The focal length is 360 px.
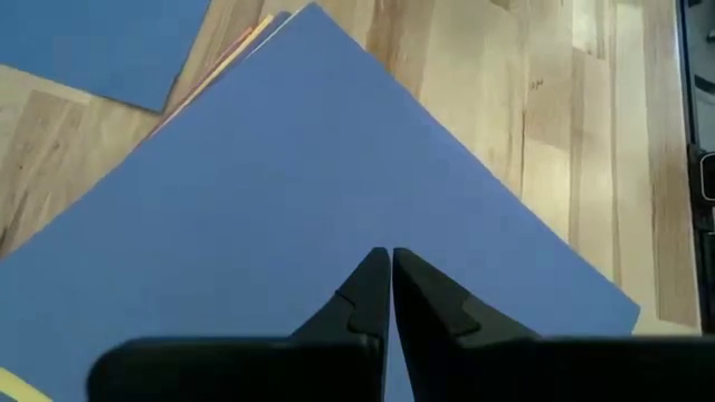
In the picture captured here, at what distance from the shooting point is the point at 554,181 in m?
0.276

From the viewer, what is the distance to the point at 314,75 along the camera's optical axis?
8.89 inches

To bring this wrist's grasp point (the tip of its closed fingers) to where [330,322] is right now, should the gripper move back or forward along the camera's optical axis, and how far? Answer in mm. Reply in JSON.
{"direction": "back", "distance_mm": 49}

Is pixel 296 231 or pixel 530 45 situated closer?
pixel 296 231

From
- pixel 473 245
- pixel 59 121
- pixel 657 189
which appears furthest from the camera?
pixel 657 189

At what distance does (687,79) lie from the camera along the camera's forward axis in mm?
361

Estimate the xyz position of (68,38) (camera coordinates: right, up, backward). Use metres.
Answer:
(-0.150, 0.085, -0.184)

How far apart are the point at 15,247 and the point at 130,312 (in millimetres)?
56

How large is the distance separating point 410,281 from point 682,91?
434mm

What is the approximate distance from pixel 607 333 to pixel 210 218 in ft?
0.926

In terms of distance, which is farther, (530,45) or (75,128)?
(530,45)

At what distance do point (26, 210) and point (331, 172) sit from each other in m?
0.147

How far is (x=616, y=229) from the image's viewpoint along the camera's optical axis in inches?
11.33

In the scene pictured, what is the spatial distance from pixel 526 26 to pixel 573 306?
0.229 meters

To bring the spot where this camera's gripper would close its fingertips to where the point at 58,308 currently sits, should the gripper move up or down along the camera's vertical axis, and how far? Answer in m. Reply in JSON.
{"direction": "down", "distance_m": 0.028}

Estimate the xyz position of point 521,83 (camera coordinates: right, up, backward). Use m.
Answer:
(0.128, 0.096, -0.286)

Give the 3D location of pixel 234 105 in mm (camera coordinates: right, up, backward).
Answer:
(-72, 56, -205)

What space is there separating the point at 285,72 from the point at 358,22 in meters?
0.068

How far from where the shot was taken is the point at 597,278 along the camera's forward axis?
268 millimetres

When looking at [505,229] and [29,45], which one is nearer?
[29,45]

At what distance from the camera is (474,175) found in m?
0.251

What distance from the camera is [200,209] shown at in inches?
7.40

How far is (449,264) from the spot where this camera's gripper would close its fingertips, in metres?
0.131

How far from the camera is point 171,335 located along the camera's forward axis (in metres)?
0.171

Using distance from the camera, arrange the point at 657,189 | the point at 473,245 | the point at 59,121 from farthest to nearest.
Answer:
the point at 657,189 → the point at 473,245 → the point at 59,121

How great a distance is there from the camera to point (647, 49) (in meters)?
0.351

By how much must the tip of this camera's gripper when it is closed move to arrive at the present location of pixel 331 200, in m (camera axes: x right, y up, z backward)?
(-0.027, 0.021, -0.103)
